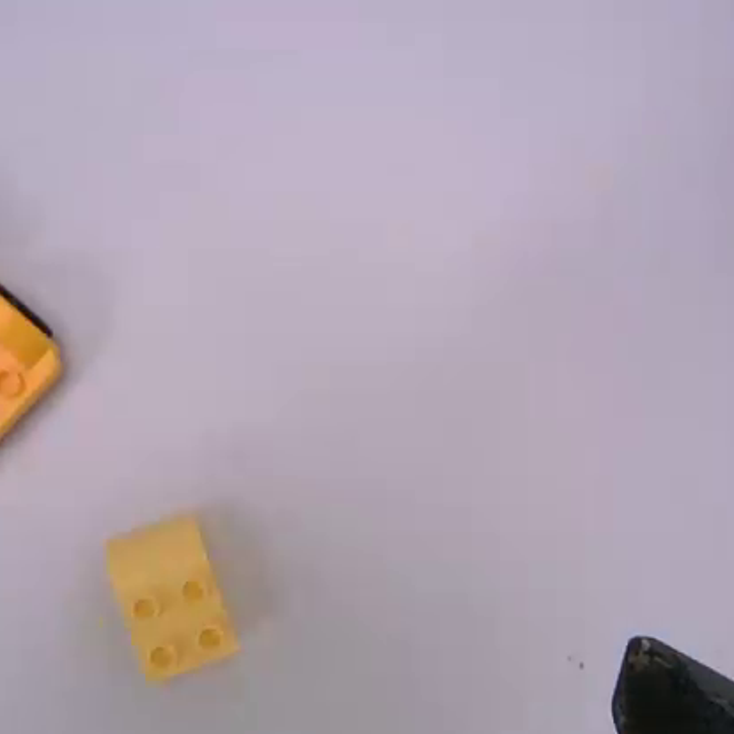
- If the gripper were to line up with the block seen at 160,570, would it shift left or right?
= left
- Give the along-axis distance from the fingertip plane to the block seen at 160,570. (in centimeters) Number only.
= 10.9
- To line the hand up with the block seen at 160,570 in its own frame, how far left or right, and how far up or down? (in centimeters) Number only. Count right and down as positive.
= [-3.8, 6.5]
